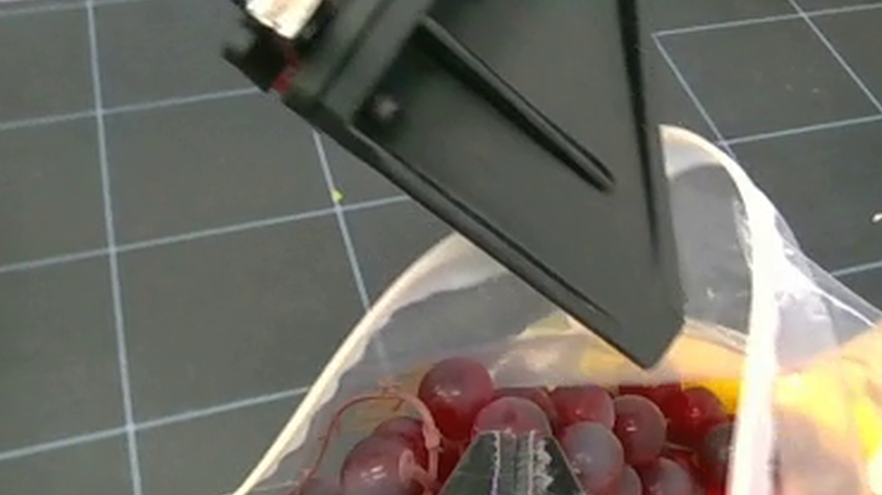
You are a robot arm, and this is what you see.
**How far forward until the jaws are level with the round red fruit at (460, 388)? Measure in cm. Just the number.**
5.0

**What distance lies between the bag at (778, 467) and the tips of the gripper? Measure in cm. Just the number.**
6.1

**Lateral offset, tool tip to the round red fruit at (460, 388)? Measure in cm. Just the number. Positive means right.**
-1.3

